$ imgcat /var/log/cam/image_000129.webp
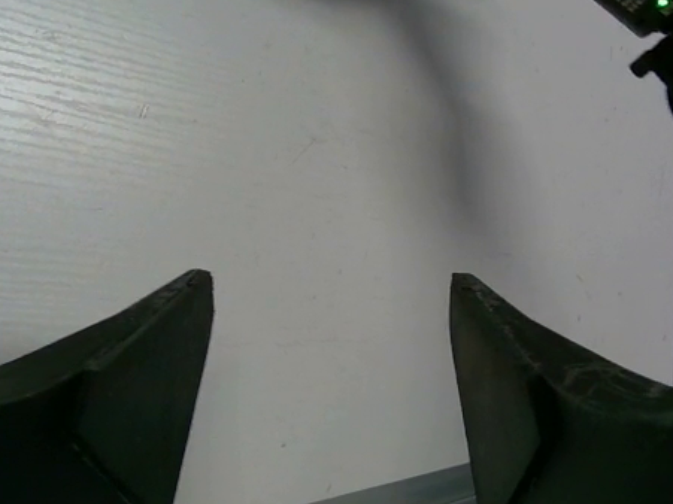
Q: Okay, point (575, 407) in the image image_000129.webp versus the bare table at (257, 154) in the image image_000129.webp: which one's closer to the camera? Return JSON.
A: {"result": "point (575, 407) in the image image_000129.webp"}
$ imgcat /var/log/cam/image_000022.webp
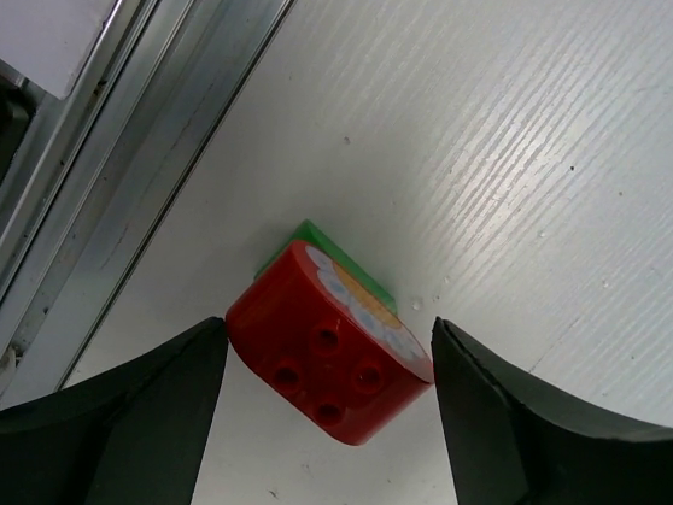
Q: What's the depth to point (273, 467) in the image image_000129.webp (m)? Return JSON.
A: {"result_m": 0.326}
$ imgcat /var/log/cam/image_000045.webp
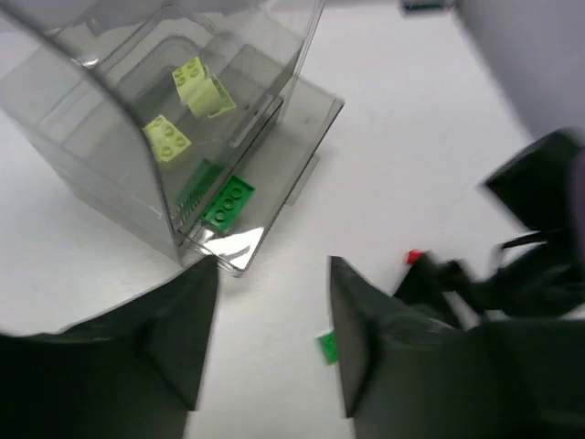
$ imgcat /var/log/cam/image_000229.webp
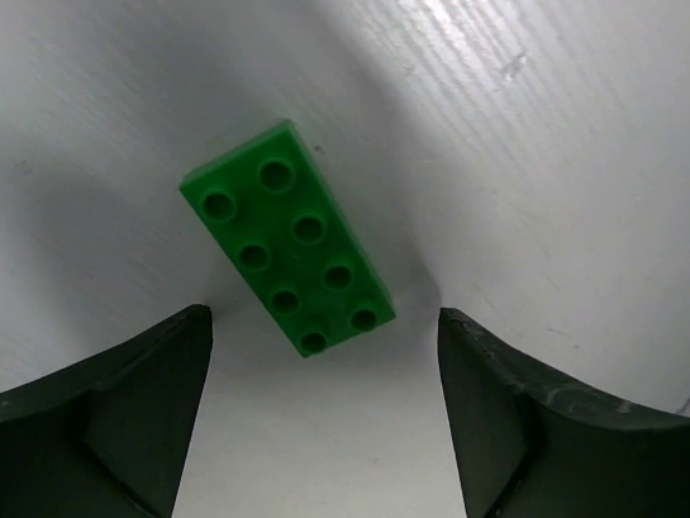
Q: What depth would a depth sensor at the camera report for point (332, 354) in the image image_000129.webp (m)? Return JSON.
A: {"result_m": 0.349}
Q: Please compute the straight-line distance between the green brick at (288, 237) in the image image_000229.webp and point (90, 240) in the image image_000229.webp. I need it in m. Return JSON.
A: {"result_m": 0.056}
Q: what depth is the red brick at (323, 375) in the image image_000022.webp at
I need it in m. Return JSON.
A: {"result_m": 0.133}
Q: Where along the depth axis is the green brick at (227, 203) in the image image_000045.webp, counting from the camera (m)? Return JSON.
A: {"result_m": 0.402}
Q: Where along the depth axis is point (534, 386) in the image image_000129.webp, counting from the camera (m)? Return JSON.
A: {"result_m": 0.078}
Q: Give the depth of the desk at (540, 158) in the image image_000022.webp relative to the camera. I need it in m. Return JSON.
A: {"result_m": 0.169}
